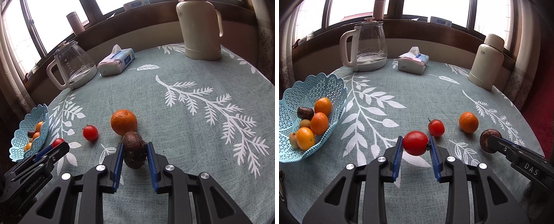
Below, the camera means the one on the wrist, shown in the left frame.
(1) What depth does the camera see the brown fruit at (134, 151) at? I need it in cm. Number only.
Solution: 10.7
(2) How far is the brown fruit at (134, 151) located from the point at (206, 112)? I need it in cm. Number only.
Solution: 12.2
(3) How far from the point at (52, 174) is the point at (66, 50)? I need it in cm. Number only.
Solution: 42.9
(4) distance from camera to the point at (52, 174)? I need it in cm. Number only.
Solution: 15.8
